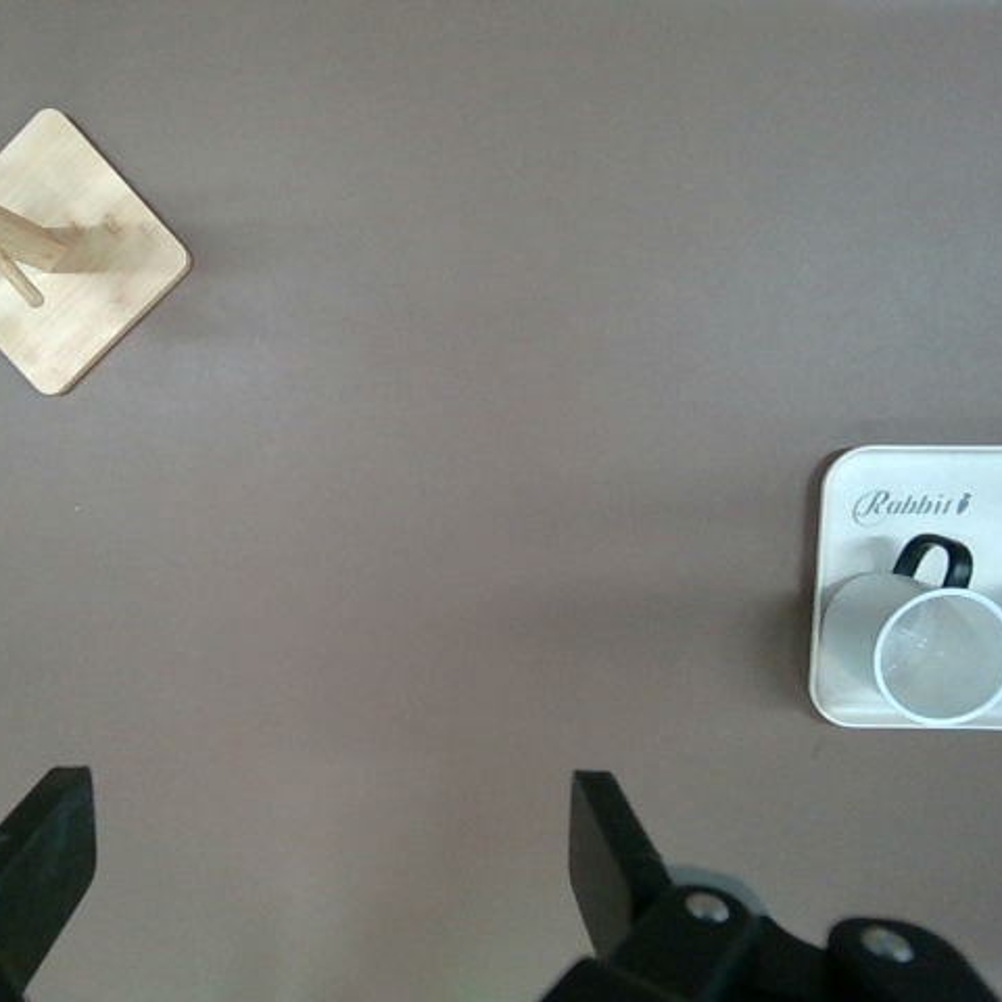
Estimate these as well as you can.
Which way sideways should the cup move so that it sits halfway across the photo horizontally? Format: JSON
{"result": "left"}

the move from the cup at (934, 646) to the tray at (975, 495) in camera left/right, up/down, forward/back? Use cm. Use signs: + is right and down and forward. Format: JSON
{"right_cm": 3.1, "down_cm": -11.6, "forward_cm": -0.2}

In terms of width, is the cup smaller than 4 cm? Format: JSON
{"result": false}

